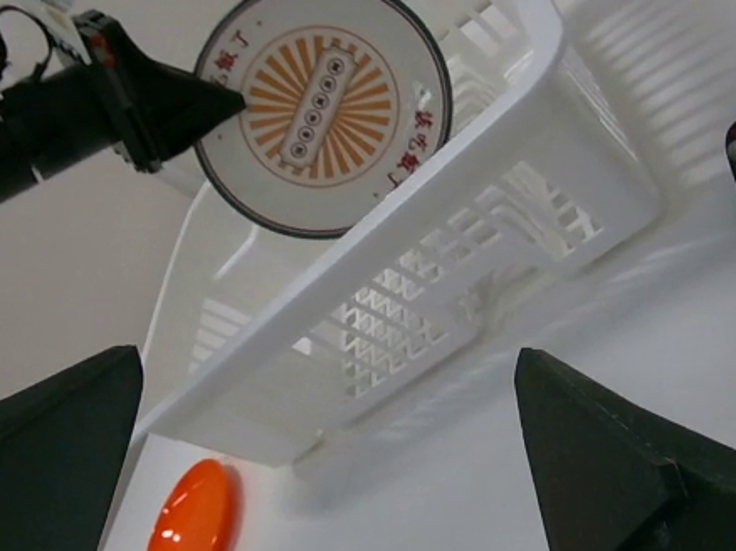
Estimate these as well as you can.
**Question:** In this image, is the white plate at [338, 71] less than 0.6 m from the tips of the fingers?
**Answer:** yep

